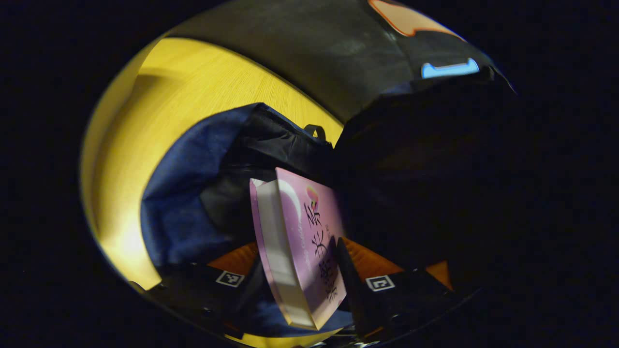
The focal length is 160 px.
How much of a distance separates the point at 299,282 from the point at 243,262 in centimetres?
3.6

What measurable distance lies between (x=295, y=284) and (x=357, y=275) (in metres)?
0.035

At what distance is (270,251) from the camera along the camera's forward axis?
0.080 metres

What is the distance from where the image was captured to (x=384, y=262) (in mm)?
77

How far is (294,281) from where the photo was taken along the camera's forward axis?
6.9 cm

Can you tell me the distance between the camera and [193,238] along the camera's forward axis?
0.086 m

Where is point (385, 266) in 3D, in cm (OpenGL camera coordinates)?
(4.5, -6.1, -7.0)

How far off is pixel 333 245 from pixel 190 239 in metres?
0.123

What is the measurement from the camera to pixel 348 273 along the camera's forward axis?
0.073 metres

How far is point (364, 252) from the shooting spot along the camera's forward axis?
10.0 centimetres

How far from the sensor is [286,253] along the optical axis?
0.250 feet

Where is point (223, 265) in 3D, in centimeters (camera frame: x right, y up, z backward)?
(-5.0, -5.8, -6.5)

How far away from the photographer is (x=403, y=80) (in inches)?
8.25

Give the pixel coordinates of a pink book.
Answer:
[302,241]
